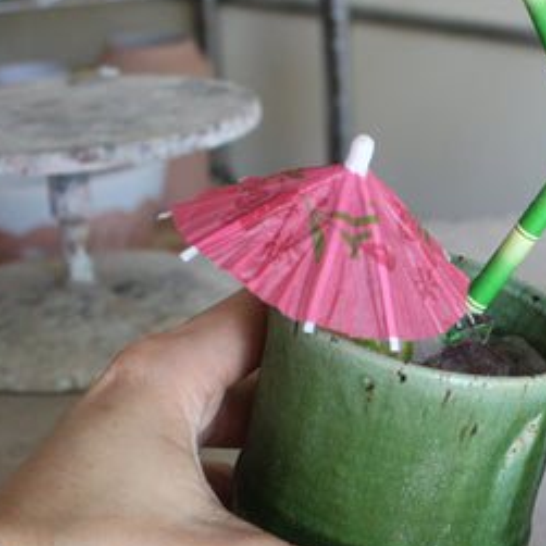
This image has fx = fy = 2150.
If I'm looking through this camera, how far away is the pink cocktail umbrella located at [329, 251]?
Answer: 21.6 inches
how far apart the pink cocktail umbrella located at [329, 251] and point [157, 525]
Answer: 3.6 inches
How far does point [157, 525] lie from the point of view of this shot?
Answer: 22.7 inches
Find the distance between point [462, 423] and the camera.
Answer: 22.0 inches
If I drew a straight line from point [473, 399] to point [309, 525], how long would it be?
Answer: 2.4 inches
